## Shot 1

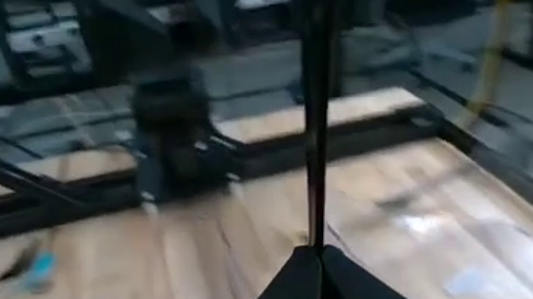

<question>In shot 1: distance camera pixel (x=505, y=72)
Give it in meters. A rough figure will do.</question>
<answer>3.09</answer>
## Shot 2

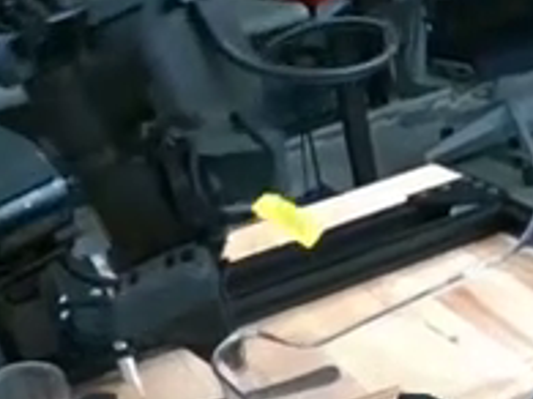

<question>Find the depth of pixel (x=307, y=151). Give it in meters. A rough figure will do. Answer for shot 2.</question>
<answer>3.50</answer>
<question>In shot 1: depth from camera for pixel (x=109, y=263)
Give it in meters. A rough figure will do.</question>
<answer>0.50</answer>
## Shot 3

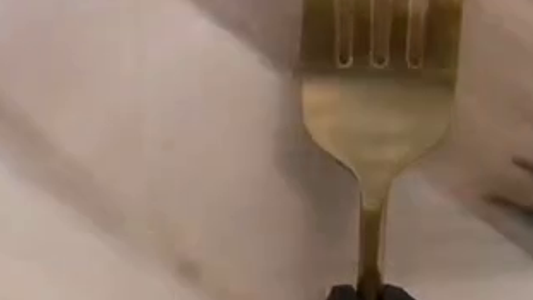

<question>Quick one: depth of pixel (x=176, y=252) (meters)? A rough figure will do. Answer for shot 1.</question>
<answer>0.51</answer>
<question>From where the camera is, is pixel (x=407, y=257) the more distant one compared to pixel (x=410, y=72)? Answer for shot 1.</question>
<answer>No</answer>
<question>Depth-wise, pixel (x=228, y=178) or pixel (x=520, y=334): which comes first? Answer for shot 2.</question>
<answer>pixel (x=228, y=178)</answer>
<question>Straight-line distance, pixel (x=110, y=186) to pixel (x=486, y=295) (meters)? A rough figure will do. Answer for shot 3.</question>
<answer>0.08</answer>
